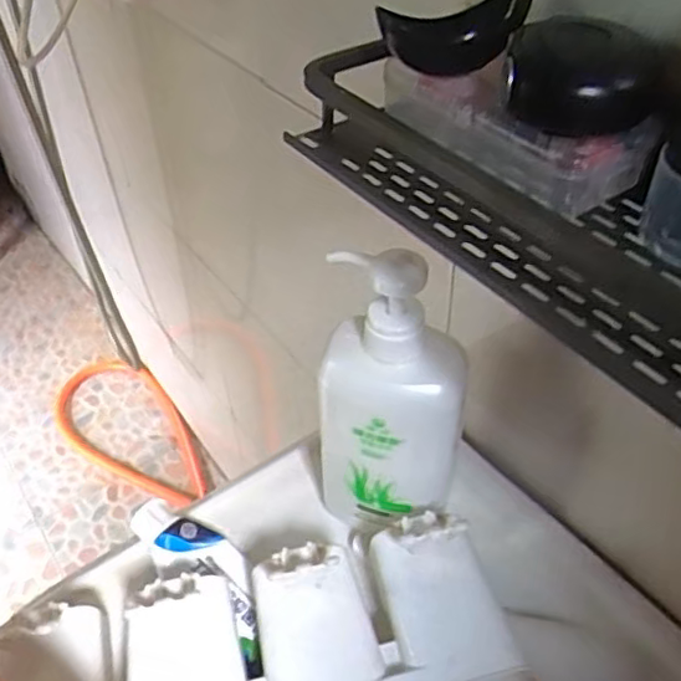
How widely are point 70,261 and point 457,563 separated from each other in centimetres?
193.2

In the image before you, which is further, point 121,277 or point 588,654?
point 121,277

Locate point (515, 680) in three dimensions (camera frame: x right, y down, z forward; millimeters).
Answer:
(106, 207, 432)

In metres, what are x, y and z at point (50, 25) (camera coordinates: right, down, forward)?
(-0.449, -0.487, 1.097)

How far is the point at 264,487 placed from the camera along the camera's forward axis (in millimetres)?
554

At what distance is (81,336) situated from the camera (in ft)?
6.132

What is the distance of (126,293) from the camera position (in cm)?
157.6

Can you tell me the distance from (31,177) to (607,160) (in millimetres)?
2128

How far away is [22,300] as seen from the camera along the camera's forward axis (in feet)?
6.604

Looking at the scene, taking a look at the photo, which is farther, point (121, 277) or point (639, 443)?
point (121, 277)

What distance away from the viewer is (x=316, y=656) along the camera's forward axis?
406 millimetres

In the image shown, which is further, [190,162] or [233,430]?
[233,430]

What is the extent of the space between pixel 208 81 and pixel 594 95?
0.546 m

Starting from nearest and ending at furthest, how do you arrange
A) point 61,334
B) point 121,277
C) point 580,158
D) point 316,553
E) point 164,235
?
point 580,158
point 316,553
point 164,235
point 121,277
point 61,334

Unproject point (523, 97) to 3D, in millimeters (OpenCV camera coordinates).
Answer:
(74, -98, 285)

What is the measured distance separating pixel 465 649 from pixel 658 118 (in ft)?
1.031

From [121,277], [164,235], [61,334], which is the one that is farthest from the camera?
[61,334]

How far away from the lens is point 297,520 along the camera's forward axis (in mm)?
524

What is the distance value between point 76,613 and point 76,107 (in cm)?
102.9

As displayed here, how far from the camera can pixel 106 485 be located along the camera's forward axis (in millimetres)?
1508

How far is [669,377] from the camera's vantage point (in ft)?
0.772

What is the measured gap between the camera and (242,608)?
18.24 inches

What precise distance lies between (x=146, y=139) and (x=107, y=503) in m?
0.816
